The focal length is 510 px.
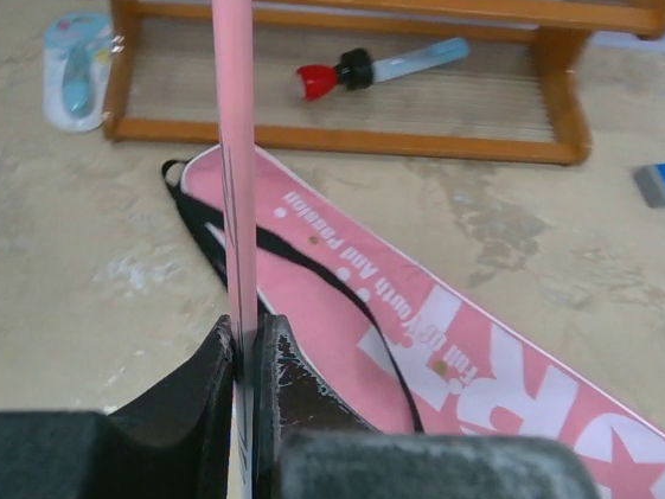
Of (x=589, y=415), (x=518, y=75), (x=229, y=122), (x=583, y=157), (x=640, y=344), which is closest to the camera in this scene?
(x=229, y=122)

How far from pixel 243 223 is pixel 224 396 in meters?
0.037

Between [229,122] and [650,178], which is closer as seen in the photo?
[229,122]

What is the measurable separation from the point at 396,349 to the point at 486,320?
9.2 cm

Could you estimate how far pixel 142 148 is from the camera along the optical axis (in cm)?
49.1

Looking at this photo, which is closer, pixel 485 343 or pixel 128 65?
pixel 485 343

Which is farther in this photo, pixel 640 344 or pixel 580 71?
pixel 580 71

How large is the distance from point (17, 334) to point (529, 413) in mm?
423

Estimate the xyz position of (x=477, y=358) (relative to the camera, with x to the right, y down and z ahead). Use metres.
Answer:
(0.120, 0.091, 0.440)

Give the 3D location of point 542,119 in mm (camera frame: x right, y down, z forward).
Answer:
(234, -147, 592)

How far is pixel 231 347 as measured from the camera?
11.7cm

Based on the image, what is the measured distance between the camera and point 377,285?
442 mm

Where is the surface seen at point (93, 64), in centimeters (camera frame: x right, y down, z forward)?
(-24.9, -19.3, 50.4)

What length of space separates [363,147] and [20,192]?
331mm

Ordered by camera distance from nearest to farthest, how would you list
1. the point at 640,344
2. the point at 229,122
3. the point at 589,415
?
the point at 229,122 → the point at 589,415 → the point at 640,344

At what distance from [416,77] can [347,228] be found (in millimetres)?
229

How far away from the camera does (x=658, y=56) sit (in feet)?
2.219

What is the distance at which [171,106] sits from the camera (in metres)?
0.517

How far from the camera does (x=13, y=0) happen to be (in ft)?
1.784

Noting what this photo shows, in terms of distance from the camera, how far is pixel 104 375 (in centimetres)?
39.8

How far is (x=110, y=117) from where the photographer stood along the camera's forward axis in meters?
0.455

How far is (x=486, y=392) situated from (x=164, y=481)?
41.9 cm

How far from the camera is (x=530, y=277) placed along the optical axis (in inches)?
19.90
